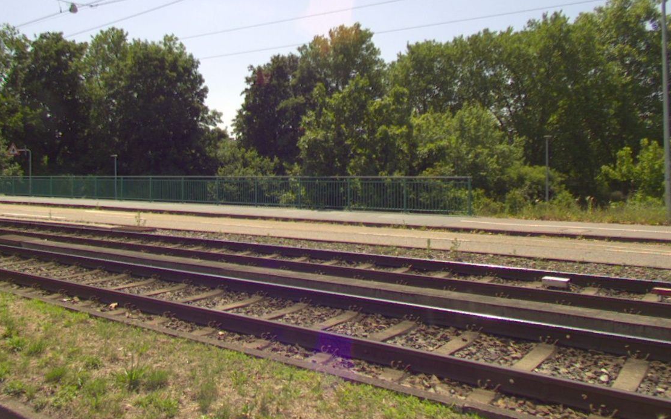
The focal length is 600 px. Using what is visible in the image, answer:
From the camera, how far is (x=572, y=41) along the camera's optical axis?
68203 mm

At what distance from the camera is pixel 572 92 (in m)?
68.3

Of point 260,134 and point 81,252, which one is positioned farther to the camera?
point 260,134

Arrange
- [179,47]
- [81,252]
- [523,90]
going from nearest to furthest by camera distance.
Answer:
[81,252]
[179,47]
[523,90]

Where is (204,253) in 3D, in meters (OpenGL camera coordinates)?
(-2.29, -0.75, -10.36)

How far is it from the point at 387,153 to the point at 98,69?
50.6 m

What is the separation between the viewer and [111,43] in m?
61.3

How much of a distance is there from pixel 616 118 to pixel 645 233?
58.9m

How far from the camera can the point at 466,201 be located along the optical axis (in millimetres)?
22919

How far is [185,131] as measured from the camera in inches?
2280

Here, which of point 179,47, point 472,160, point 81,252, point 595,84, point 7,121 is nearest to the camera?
point 81,252

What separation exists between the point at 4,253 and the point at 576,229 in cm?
1407

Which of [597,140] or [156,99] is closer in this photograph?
[156,99]

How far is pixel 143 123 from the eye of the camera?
2540 inches

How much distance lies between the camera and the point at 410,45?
69.2m

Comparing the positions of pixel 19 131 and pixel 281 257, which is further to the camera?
pixel 19 131

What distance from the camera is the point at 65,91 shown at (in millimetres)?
58933

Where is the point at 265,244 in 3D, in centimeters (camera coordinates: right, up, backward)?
(-136, -65, -1156)

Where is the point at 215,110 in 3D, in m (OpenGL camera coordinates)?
(-12.54, 9.93, -61.04)

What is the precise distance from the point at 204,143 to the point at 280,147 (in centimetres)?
797

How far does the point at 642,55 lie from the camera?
236 ft

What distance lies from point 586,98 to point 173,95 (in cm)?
4361

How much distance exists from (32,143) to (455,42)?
48.3 m
